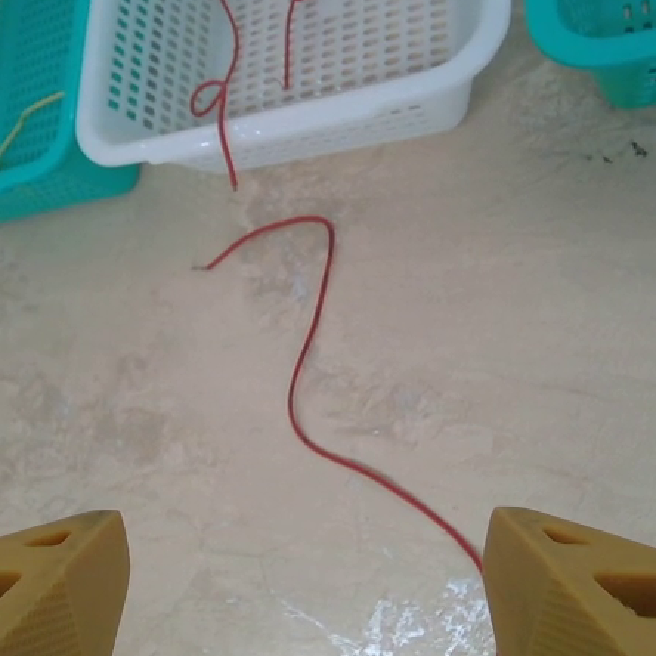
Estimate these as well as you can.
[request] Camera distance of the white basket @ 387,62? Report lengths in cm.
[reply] 39.8
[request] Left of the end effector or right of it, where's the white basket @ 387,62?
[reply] right
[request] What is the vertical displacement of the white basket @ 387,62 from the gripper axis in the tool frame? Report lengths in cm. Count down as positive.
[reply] -5.5
